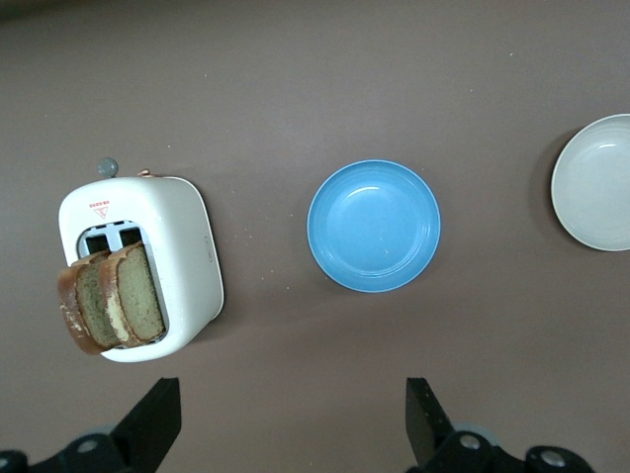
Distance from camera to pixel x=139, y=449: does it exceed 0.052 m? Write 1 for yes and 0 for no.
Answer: 1
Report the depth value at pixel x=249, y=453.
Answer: 0.65 m
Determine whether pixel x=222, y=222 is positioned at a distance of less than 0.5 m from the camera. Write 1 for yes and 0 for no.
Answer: 0
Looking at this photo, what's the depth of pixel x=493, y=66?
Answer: 0.56 m
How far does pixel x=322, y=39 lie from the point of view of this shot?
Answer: 0.57 m
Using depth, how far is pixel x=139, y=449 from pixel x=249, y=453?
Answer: 0.62 m
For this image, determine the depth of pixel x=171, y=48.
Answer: 0.57 m
